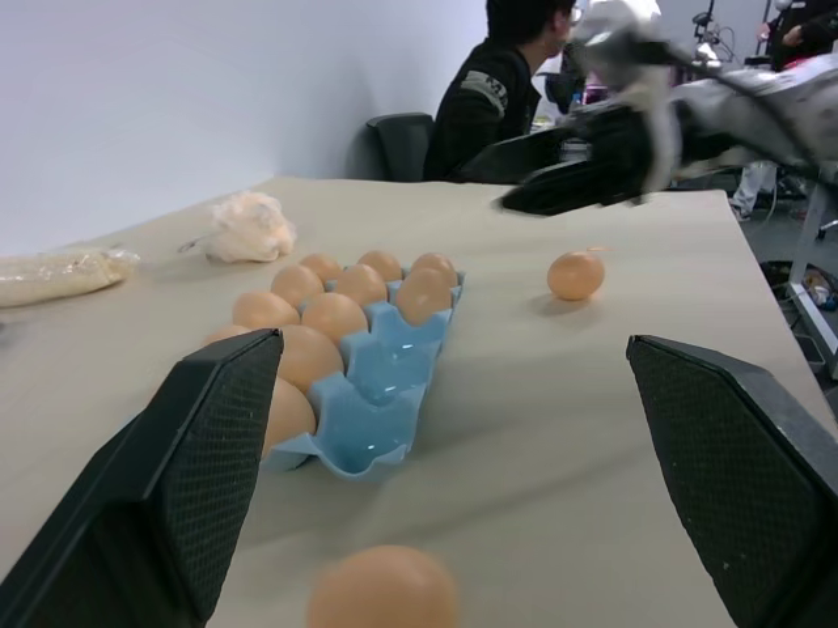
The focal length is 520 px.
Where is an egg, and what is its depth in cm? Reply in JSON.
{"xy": [385, 588], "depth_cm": 15.5}
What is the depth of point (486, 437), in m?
0.269
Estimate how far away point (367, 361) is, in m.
0.284
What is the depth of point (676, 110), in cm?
30.9
